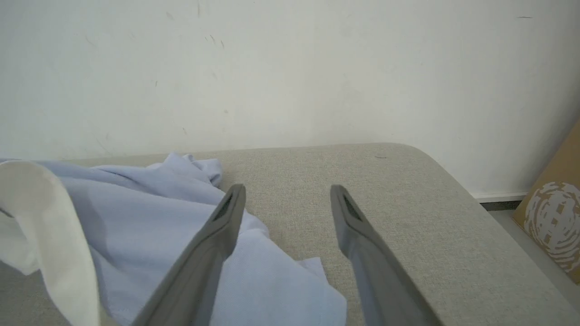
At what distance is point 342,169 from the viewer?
1.286 ft

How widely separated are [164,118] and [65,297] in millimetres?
492

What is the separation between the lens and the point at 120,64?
1.657ft

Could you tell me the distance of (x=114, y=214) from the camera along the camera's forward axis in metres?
0.215

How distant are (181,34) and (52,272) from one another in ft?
1.546

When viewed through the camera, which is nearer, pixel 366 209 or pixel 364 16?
pixel 366 209

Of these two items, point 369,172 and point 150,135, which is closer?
point 369,172

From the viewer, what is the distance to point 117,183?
0.256m

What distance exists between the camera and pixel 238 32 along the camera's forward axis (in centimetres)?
46.8

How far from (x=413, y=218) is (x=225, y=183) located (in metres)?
0.279

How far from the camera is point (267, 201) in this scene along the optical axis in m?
0.318

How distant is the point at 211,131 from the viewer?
0.604 metres

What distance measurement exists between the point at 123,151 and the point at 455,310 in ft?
2.607

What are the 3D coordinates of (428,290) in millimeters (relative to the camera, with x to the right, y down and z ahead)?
(137, 126, 215)

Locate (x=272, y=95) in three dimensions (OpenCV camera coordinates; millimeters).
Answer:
(-40, -164, 547)

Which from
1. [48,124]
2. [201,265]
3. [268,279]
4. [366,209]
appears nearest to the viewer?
[201,265]

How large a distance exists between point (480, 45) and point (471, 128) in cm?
21.8

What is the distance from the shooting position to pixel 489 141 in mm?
617

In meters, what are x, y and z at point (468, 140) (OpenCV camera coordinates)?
(0.508, -0.063, 0.617)

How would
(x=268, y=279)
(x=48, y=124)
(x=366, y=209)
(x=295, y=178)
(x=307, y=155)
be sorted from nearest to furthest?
(x=268, y=279), (x=366, y=209), (x=295, y=178), (x=307, y=155), (x=48, y=124)

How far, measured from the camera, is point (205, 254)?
70 millimetres

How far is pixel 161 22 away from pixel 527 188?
1.163 m
